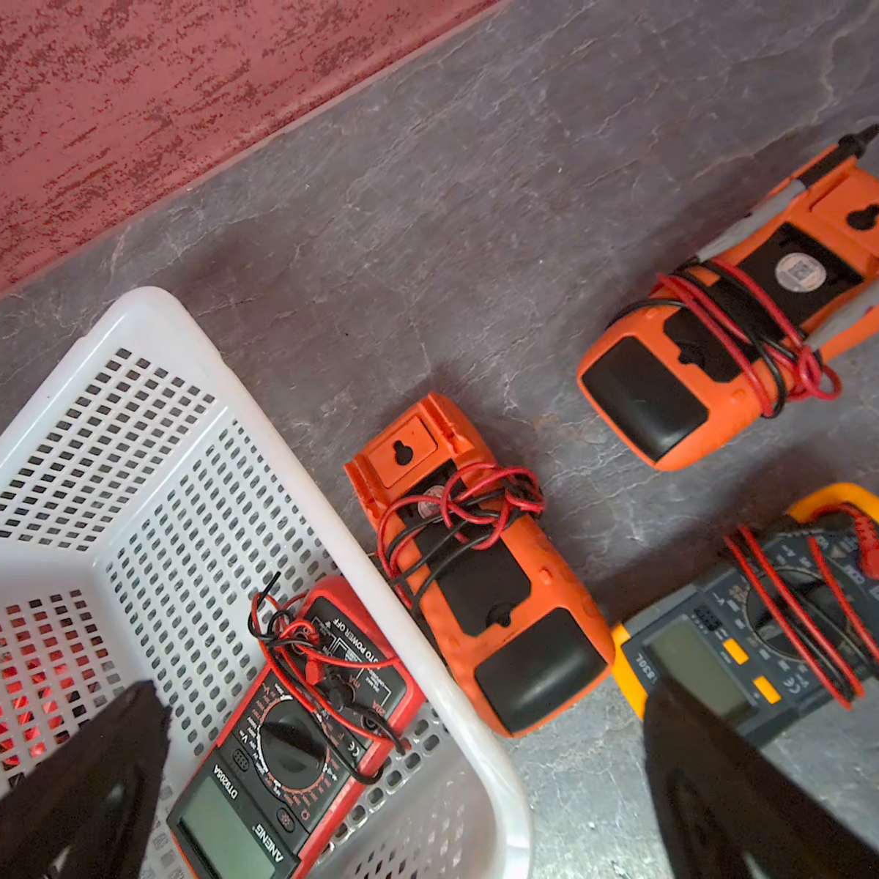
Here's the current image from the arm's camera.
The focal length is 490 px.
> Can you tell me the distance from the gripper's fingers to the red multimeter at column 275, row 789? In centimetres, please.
around 24.4 centimetres
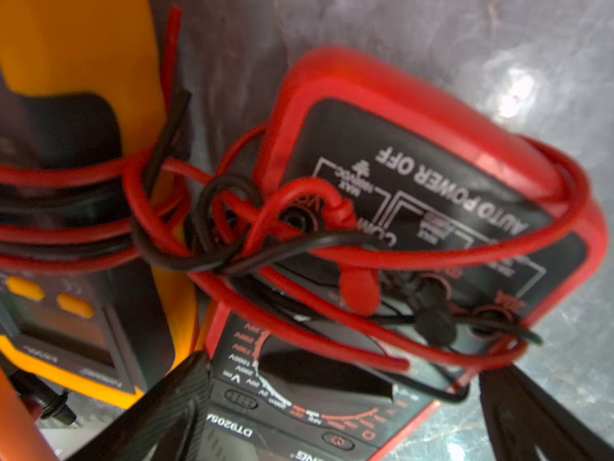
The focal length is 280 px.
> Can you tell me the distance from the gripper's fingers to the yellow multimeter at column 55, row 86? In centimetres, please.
around 10.2 centimetres
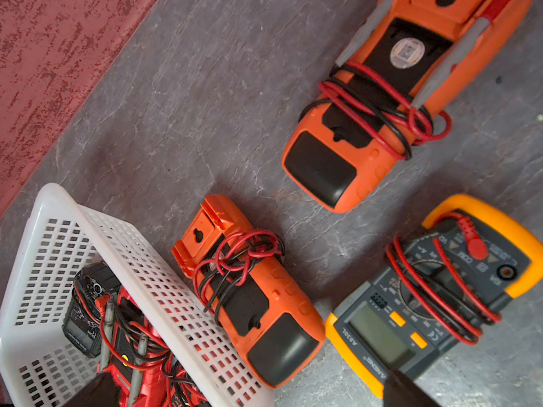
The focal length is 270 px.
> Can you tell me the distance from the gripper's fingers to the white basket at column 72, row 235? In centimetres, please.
around 33.6 centimetres
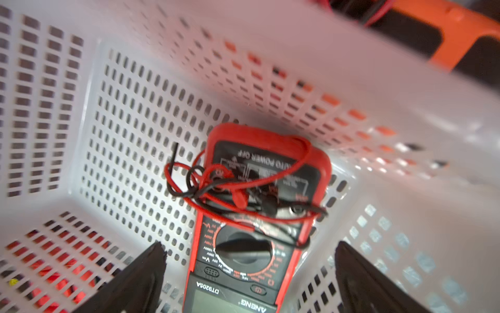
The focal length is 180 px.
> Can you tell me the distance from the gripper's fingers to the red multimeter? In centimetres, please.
around 7.0 centimetres
